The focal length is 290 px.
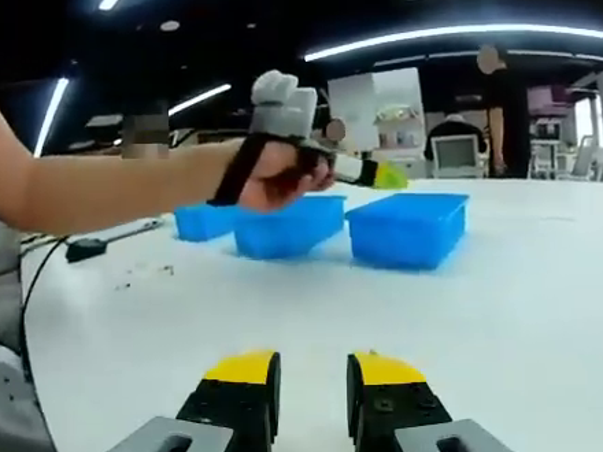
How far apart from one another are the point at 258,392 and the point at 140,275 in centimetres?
35.4

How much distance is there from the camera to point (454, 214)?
11.76 inches

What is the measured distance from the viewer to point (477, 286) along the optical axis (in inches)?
8.90

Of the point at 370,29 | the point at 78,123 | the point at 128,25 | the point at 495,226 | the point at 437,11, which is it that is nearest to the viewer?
the point at 495,226

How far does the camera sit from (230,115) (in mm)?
4392

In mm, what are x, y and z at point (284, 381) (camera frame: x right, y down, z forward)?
(-11, 94, 156)

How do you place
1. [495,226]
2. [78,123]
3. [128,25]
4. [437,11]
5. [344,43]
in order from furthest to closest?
1. [78,123]
2. [344,43]
3. [437,11]
4. [128,25]
5. [495,226]

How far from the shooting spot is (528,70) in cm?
289.9

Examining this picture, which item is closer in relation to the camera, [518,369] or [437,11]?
[518,369]

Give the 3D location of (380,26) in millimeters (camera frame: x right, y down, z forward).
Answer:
(972, -2510, 2917)

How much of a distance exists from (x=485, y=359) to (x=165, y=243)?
540 millimetres

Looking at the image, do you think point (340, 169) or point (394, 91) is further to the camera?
point (394, 91)

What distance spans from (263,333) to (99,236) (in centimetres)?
66.7

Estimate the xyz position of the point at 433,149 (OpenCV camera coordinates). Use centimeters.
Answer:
(121.6, -69.8, 240.7)

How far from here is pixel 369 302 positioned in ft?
0.79

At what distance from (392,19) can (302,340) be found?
3.75 meters

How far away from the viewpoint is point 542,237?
30.0cm

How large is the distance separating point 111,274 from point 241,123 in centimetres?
441.6

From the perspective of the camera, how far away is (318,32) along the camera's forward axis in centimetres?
308.3

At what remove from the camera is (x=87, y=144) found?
163.05 inches

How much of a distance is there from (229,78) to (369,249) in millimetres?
4743

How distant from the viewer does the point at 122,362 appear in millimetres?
172

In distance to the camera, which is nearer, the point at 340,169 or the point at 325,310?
the point at 325,310
